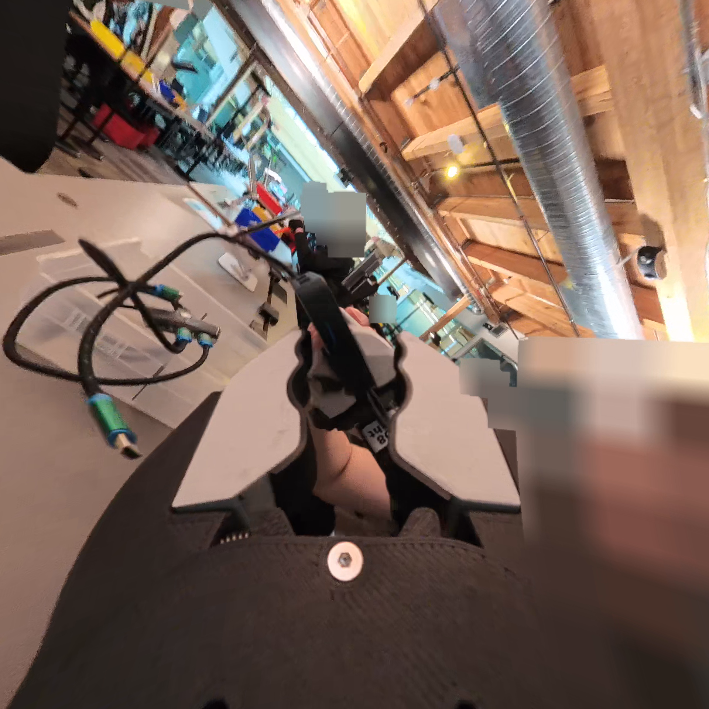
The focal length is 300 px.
Input: So how far is the table at (46,518) from the spot at (687,197)?
Output: 3.32 m
Input: Find the distance between the table at (46,518) and the camera.
Output: 0.24 m
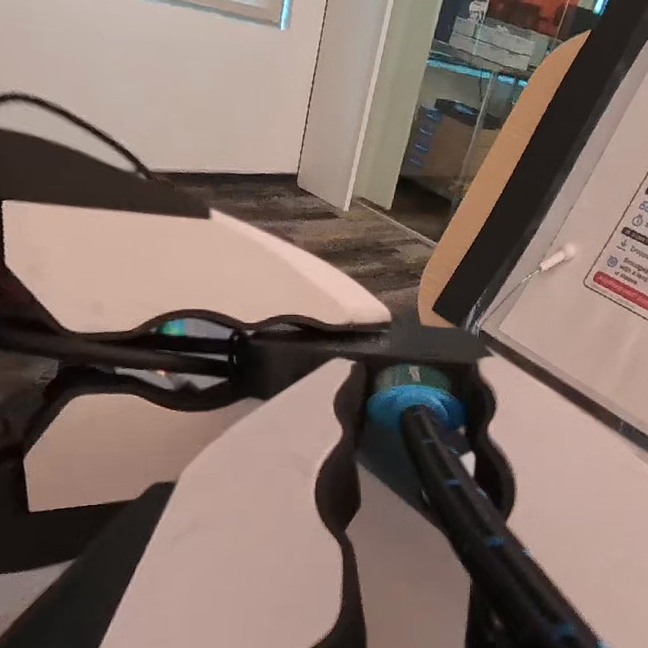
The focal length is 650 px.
Input: So how far is the spot at (366,450) from the spot at (250,19)?
Output: 3.19 m
Input: Find the distance between the spot at (611,544) and the camera.
Output: 0.08 m
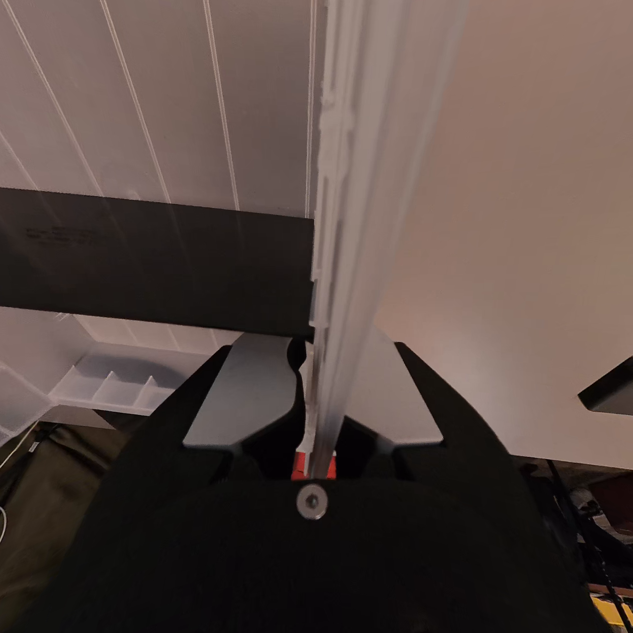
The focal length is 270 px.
Input: So how far is the spot at (217,387) from the bin wall at (342,205)?
Output: 0.06 m
Input: Find the distance between the bin wall at (342,205) and the camera.
Output: 0.05 m
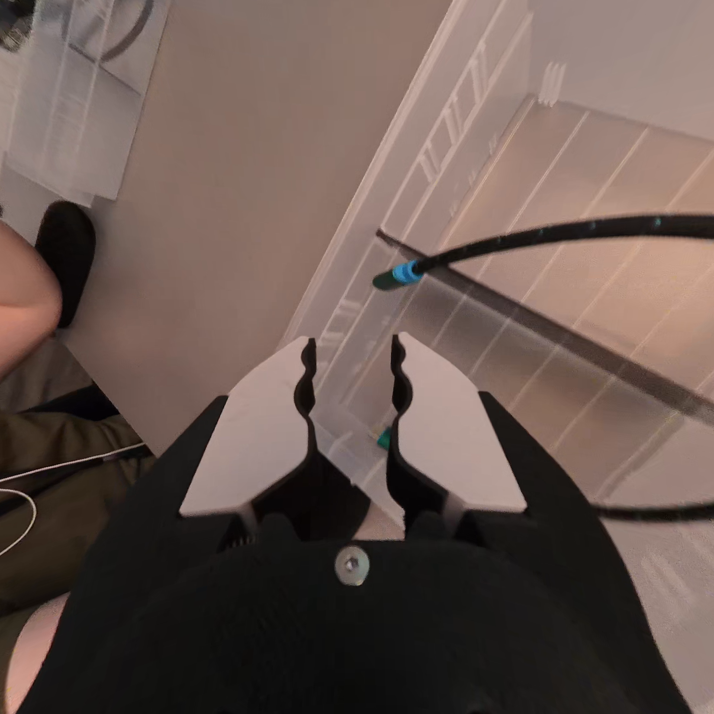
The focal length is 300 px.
Input: So how far is the spot at (432,217) from the spot at (77,545)?
Output: 0.49 m
Input: Find the distance between the spot at (525,44) and the camera.
Output: 0.17 m
